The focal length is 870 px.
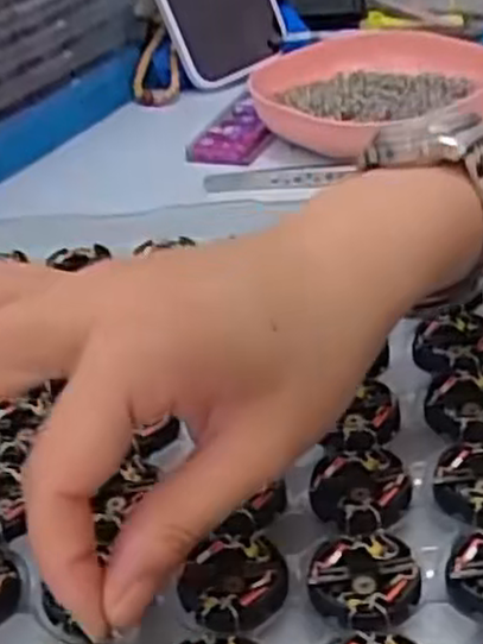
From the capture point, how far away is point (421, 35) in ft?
1.909

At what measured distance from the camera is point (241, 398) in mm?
217

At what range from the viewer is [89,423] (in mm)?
199

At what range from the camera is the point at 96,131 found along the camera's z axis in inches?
23.68

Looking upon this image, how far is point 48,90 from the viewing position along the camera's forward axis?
22.67 inches

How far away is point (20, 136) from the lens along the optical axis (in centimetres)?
55.5

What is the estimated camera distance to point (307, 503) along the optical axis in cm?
27.1

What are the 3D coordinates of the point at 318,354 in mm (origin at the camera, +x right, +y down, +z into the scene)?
(20, 9, 226)

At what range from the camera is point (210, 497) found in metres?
0.218

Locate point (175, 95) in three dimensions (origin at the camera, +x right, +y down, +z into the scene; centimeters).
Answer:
(-4.4, -14.5, 62.9)

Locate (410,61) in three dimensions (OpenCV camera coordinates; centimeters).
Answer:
(10.5, -15.6, 58.5)

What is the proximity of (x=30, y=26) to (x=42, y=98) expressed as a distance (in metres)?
0.038

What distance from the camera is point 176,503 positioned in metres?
0.217
